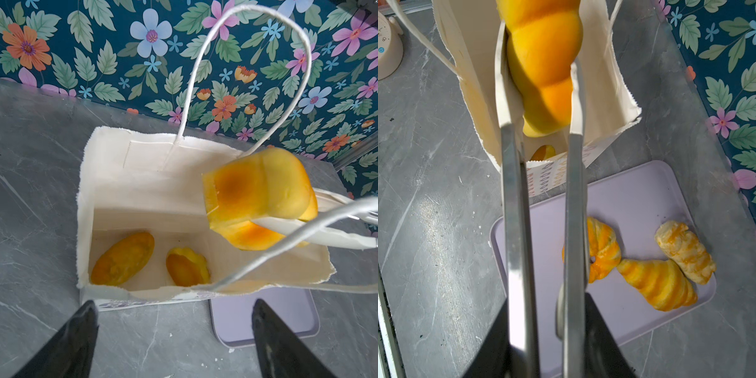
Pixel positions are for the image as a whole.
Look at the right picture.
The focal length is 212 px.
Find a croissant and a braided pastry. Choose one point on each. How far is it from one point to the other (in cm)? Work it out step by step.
Croissant: pixel (656, 284), depth ≈ 36.5 cm
Braided pastry: pixel (685, 252), depth ≈ 37.7 cm
Gap in the image plane ≈ 7.5 cm
Depth gap = 37.7 - 36.5 = 1.2 cm
Distance = √(gap in the image plane² + depth gap²) = √(7.5² + 1.2²) = 7.6 cm
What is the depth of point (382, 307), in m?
0.364
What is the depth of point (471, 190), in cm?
40.6
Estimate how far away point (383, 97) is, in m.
0.416
